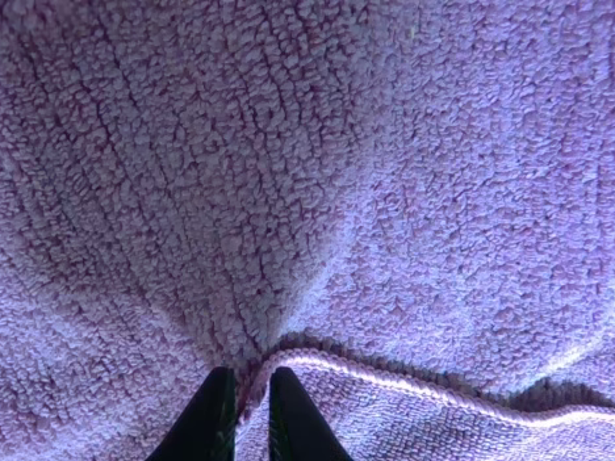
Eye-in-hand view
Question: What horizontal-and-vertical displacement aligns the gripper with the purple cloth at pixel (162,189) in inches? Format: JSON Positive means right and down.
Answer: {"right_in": -0.7, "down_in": -1.7}

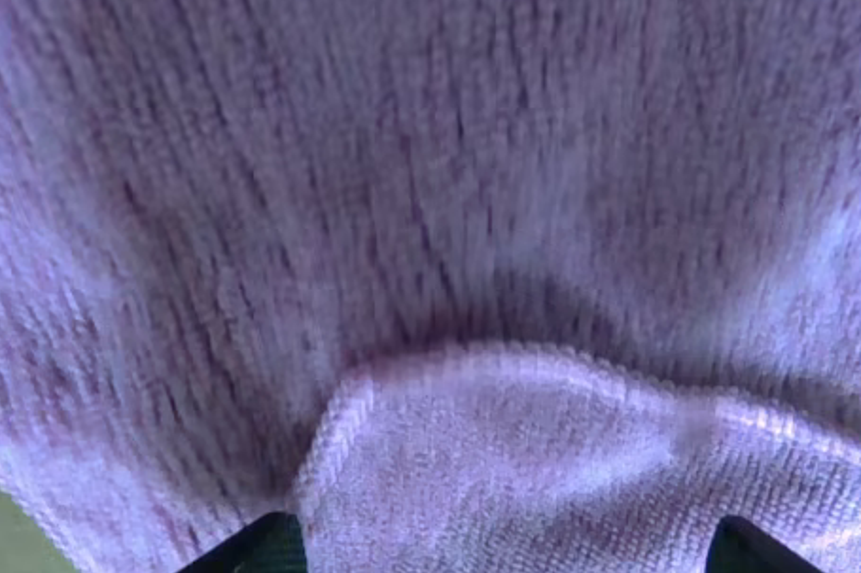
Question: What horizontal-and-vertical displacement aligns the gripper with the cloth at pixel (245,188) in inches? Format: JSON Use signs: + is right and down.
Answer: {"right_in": -1.3, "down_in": -2.1}

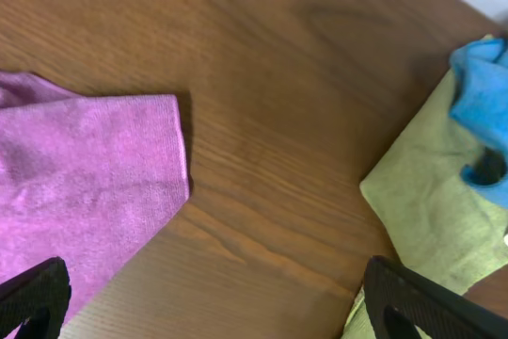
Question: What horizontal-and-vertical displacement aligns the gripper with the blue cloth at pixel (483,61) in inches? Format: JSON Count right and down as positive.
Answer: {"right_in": 10.4, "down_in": -1.7}

